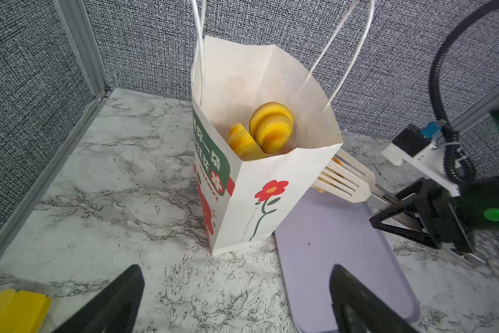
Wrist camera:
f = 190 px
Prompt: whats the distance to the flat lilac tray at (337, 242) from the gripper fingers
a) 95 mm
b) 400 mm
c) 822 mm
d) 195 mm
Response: b) 400 mm

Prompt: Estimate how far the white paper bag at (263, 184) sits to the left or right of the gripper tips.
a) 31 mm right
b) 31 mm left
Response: a) 31 mm right

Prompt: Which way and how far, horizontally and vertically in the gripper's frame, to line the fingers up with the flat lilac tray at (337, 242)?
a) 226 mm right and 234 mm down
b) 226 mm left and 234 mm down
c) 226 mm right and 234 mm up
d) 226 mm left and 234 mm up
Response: a) 226 mm right and 234 mm down

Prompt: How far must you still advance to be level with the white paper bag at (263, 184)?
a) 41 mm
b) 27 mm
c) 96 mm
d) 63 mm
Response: c) 96 mm

